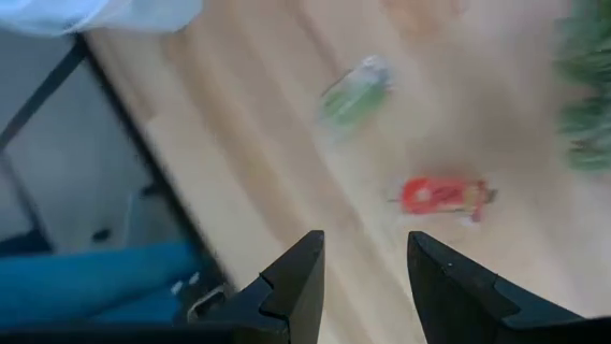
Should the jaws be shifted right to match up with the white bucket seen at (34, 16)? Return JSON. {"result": false}
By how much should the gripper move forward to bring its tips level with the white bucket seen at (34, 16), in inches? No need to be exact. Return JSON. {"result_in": 5}
